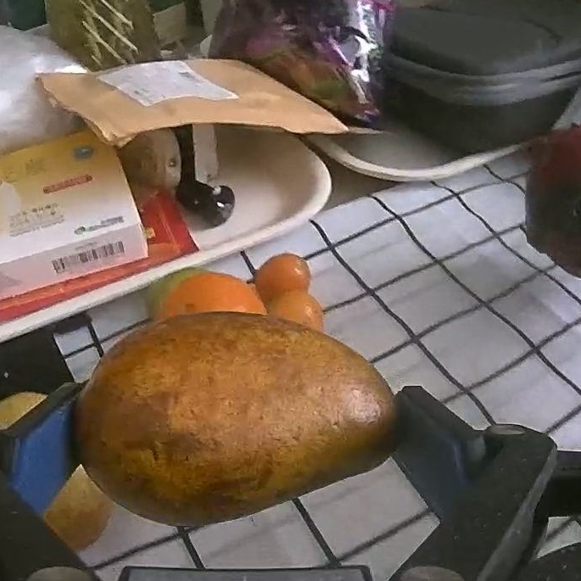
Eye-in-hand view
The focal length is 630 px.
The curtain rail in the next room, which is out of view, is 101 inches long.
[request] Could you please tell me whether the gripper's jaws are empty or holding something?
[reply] The gripper's jaws are holding a large fruit.
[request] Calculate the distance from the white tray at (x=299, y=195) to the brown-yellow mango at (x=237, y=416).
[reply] 27.2 cm.
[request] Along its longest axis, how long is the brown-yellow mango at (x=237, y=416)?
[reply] 6.9 cm.
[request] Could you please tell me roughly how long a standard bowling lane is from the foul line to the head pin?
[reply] A standard bowling lane is 60 feet, or about 18.3 metres, from the foul line to the head pin.
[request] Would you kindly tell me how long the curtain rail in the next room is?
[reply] The curtain rail is 101 inches long.
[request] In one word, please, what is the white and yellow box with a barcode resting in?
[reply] Tray
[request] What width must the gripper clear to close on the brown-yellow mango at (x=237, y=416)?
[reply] 4.5 cm.
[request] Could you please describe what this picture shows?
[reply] A gripper holds a large brownish-yellow fruit above a white cloth with a black grid pattern, with smaller orange fruits, trays, boxes and bags behind it.
